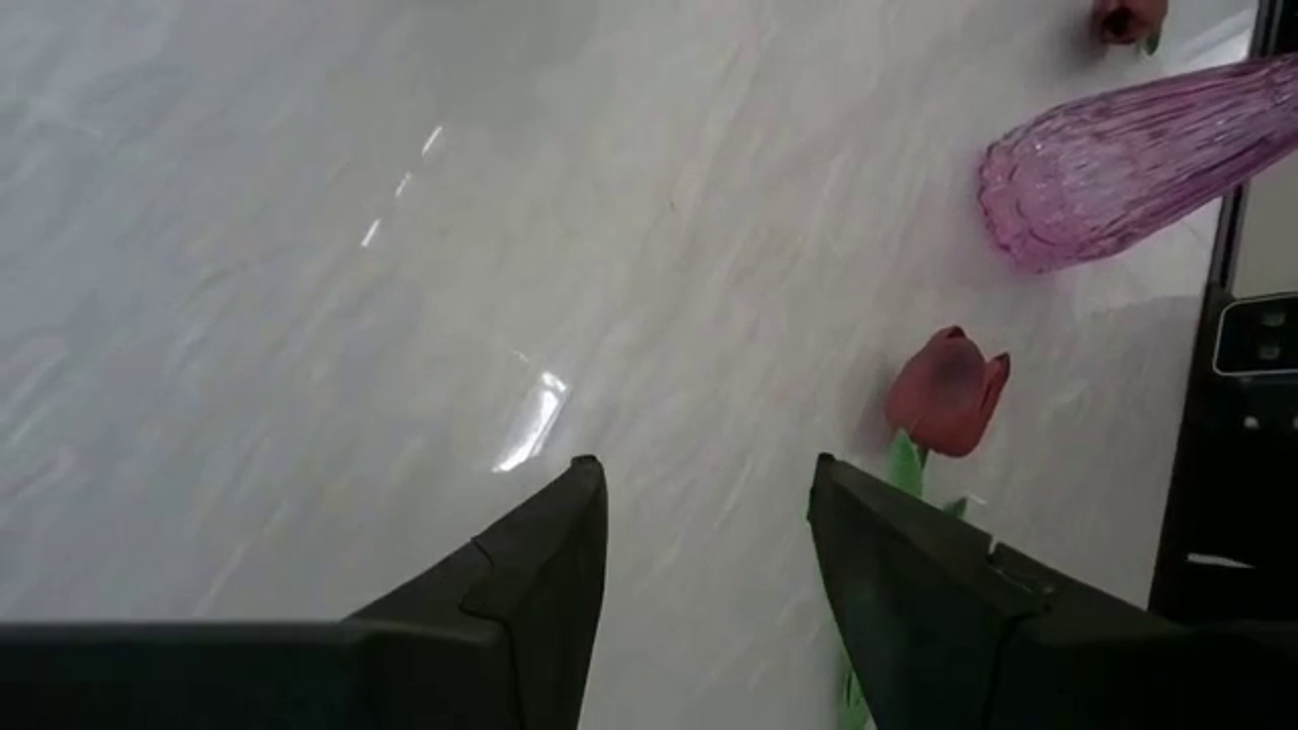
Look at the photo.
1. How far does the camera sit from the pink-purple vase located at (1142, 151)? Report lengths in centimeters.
It's 24.4 cm away.
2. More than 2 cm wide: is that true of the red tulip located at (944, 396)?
yes
